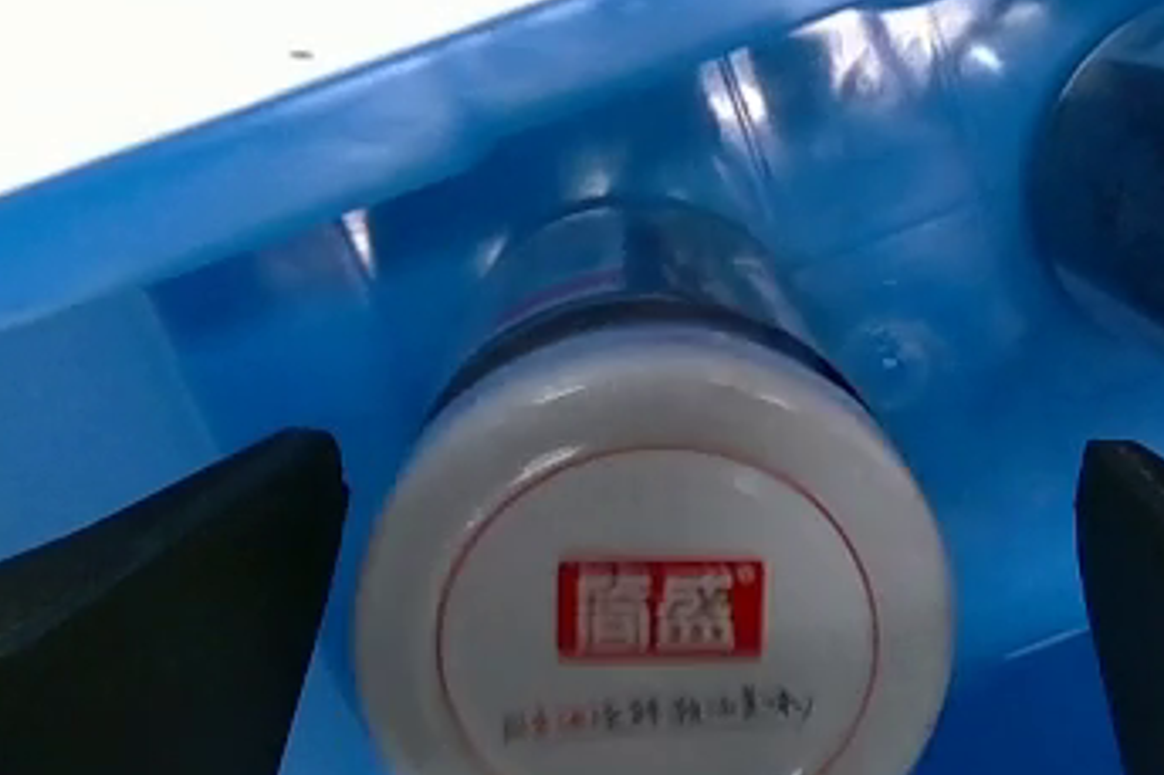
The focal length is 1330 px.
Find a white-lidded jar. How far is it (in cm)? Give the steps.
Pixel: (658, 610)
Edges: (382, 746), (868, 414)
Size in pixels = sqrt((868 - 382)^2 + (746 - 414)^2) = 589 px
Physical size ≈ 5.9 cm
Distance = focal length * physical size / size in pixels = 1330 * 5.9 / 589 = 13.3 cm
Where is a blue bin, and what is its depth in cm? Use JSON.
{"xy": [245, 228], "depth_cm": 11.0}
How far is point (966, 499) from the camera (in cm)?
23.9
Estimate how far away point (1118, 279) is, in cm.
19.1
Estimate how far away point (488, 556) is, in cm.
12.8
